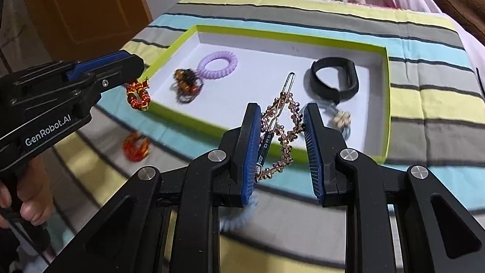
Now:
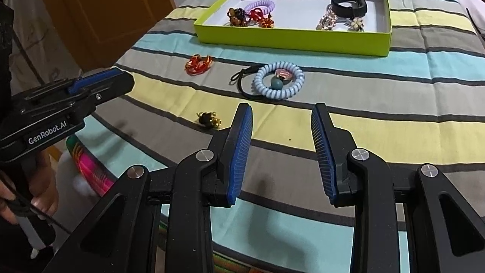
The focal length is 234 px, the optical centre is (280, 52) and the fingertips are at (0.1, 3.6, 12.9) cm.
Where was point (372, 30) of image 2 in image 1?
[361, 124]
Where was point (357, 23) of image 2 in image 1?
[342, 119]
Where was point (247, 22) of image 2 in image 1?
[198, 89]
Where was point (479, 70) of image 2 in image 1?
out of view
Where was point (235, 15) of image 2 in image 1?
[183, 79]
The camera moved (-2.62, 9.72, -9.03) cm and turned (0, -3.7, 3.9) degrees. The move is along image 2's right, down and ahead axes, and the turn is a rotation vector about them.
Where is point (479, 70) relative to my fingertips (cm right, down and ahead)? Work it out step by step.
Match in image 1: out of view, so can't triangulate
Estimated depth ≈ 20.3 cm
Right of the camera ≈ 24.0 cm
Down from the camera ≈ 2.1 cm
From the fingertips = (right, down, depth) - fingertips = (24.0, 2.1, 20.3) - (0.1, 3.6, 12.9) = (23.9, -1.5, 7.4) cm
Between the fingers? no
